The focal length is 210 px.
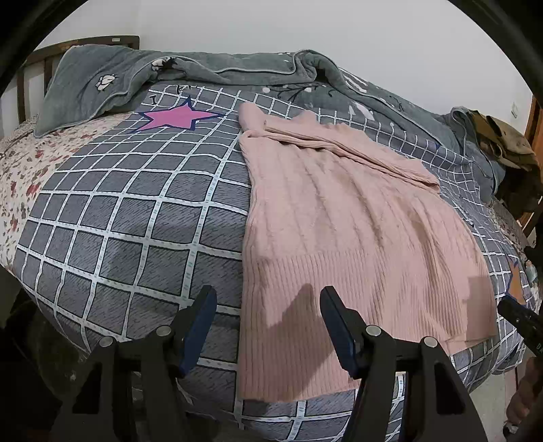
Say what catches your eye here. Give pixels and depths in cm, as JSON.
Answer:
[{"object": "grey checked bedspread", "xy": [129, 218], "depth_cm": 14.5}, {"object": "rumpled grey quilt", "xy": [210, 68], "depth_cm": 39.5}, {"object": "pink star", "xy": [173, 117], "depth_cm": 31.4}, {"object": "pink knit sweater", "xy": [343, 231], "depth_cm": 16.0}]

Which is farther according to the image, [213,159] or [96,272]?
[213,159]

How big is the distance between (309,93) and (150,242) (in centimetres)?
51.5

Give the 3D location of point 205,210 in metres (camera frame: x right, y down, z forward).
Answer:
(-0.049, -0.021, 0.158)

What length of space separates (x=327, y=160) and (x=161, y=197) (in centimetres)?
19.1

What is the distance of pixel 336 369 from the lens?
4.37 inches

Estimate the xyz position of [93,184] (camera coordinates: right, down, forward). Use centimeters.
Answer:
(-18.3, -5.4, 15.7)

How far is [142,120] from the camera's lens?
0.300 m

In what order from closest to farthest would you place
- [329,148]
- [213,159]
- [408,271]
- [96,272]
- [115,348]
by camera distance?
1. [115,348]
2. [96,272]
3. [408,271]
4. [213,159]
5. [329,148]

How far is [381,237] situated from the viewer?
6.40 inches

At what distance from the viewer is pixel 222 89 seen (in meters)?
0.388

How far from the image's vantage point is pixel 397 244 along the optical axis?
16.1 centimetres

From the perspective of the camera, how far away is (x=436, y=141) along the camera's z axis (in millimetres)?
441

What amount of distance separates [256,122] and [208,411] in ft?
1.162

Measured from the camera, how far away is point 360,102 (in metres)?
0.457

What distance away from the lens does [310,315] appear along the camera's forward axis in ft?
0.412

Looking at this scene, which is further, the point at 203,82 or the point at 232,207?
the point at 203,82

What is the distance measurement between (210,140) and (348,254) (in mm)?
222
